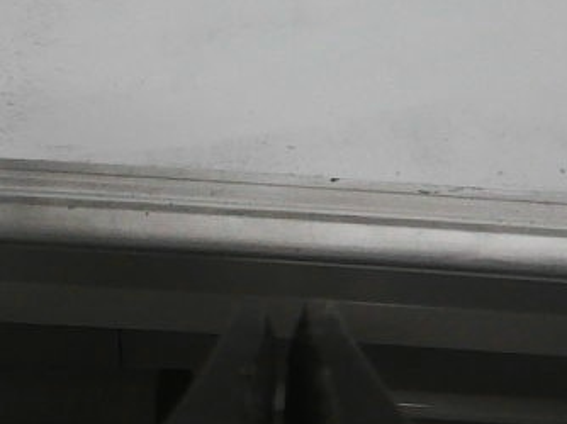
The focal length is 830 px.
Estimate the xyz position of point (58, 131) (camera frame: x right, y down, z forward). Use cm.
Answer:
(-5.6, -2.0, 20.6)

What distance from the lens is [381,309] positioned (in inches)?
8.07

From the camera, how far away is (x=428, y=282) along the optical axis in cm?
20.4

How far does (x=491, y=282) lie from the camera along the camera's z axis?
0.669 feet

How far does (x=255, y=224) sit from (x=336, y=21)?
5.5cm

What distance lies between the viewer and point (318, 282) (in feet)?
0.668

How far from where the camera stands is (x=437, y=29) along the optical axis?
206 mm

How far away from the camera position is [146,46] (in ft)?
0.678

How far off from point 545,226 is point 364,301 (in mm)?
48

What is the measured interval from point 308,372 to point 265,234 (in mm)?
112

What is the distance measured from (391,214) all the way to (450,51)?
1.71 inches

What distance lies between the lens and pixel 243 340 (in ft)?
0.327

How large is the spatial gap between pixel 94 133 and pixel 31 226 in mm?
27

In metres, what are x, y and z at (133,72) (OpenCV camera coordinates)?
(-0.038, -0.035, 0.207)

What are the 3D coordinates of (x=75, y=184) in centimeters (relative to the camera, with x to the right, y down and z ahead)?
(-5.1, -0.7, 20.6)

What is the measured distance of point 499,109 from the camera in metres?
0.206

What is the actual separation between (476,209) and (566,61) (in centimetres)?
4.3

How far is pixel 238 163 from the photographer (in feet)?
0.677
